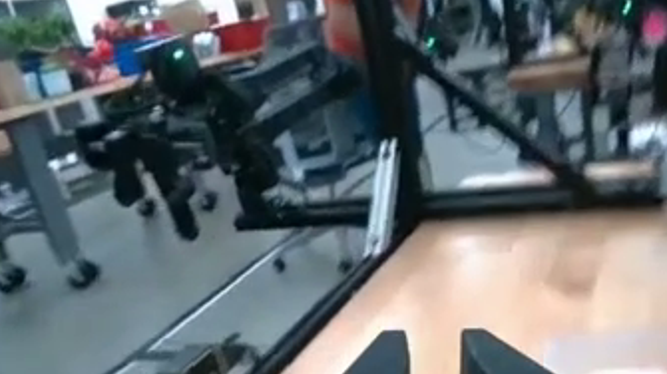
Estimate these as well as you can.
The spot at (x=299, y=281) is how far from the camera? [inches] 28.7 in
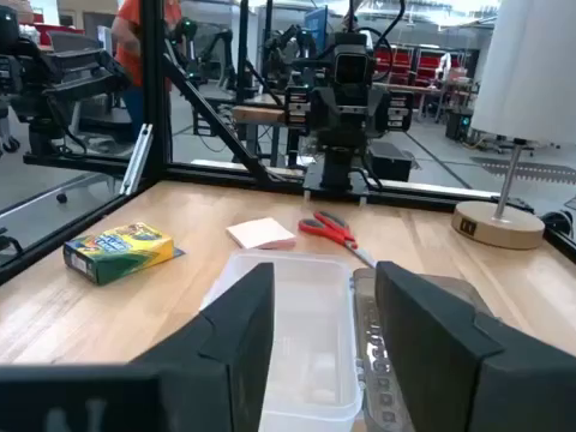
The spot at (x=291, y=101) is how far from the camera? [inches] 22.5 in
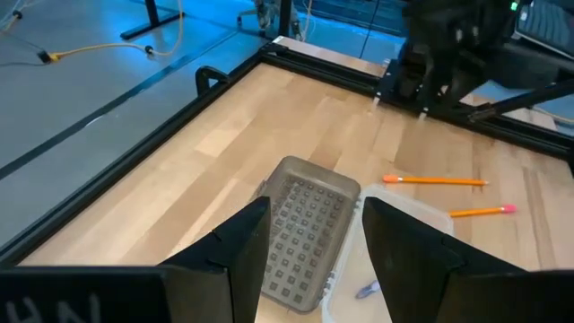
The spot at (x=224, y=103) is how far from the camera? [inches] 24.6 in
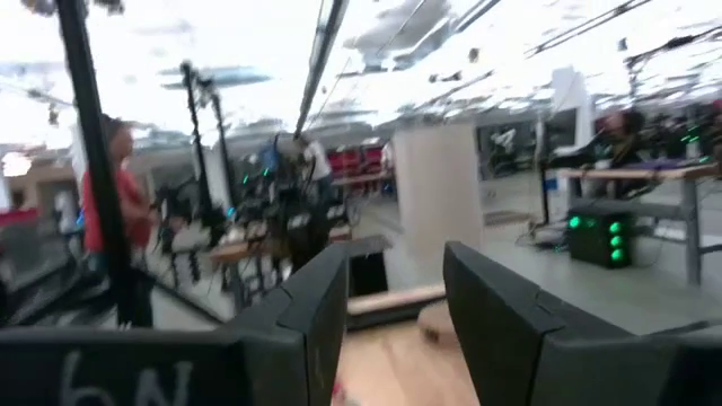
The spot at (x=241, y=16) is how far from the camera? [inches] 130.9 in
